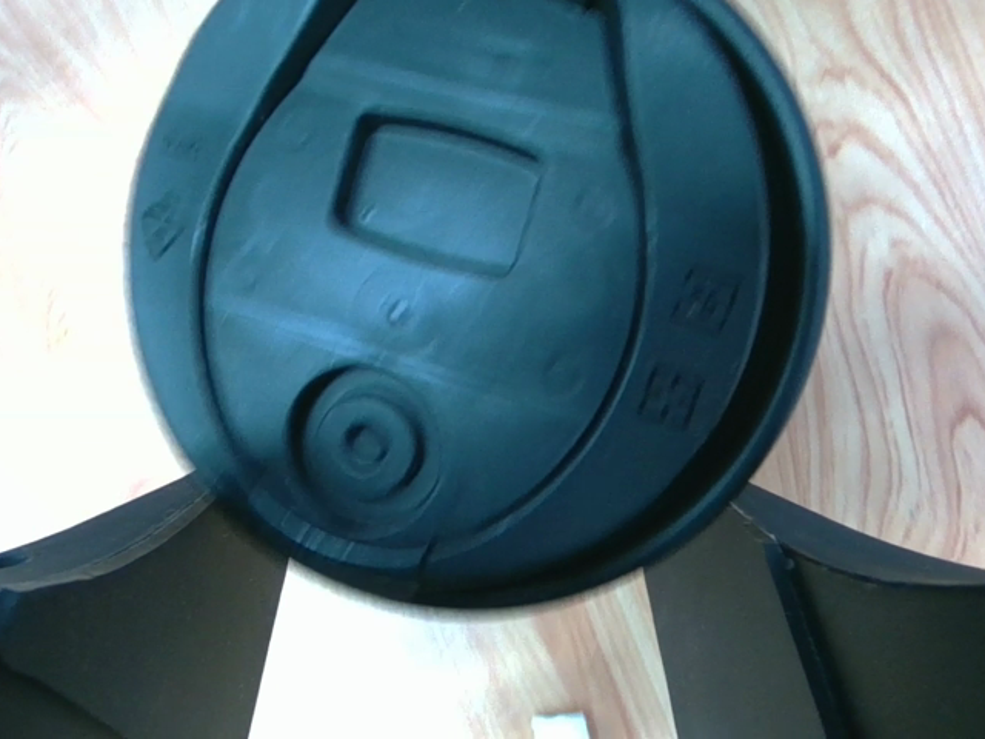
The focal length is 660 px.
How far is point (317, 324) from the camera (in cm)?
7.3
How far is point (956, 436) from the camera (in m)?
0.157
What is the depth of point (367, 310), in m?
0.072
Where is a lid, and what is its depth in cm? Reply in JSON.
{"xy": [479, 237], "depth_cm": 7.1}
